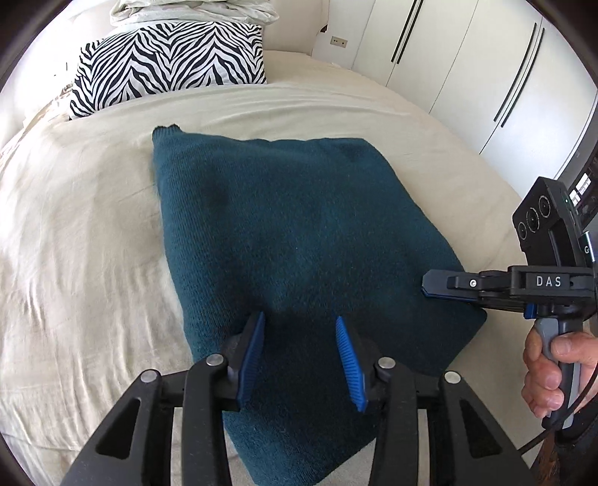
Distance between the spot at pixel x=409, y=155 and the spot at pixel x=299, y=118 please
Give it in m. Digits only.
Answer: 0.202
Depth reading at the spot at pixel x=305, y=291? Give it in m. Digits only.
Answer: 0.129
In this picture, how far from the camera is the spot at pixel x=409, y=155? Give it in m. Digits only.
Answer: 0.346
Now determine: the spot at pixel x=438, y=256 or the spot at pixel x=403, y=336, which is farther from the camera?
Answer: spot at pixel x=438, y=256
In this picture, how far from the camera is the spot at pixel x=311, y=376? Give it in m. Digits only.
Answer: 0.105
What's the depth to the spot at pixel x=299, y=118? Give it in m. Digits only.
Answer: 0.338
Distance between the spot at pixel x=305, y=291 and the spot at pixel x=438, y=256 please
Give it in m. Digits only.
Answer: 0.129
